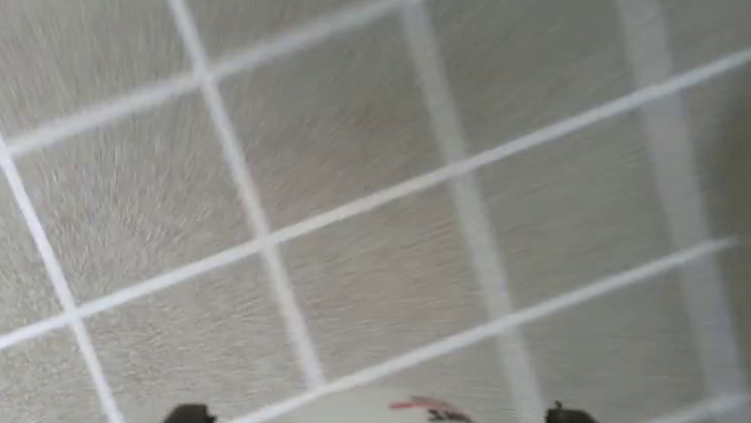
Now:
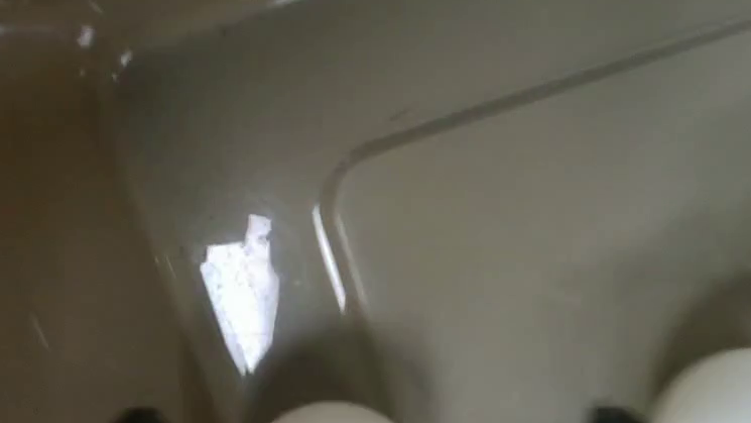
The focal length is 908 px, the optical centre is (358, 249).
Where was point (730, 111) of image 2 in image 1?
out of view
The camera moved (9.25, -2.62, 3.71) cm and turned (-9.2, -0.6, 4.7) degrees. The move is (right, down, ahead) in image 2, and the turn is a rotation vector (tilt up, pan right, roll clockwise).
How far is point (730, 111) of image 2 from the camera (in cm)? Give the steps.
In image 1: out of view, so can't triangulate
Depth ~ 17.9 cm
